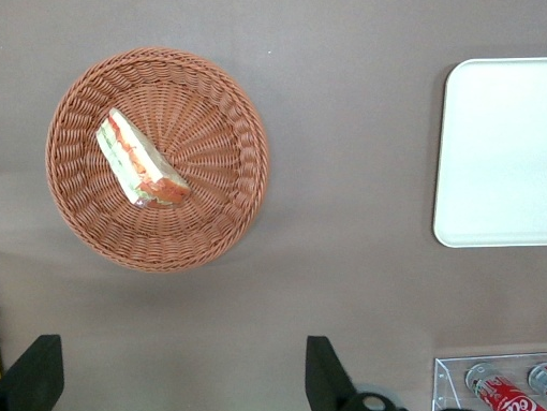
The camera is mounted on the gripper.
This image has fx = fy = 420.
Operator: If the left and right halves of the photo were swapped, would the sandwich at column 149, row 182 end up in the left half?
A. yes
B. no
Robot: B.
Operator: If the robot shifts sideways to the camera's right, does it go toward or away from the sandwich at column 149, row 182?
A. away from
B. toward
Robot: A.
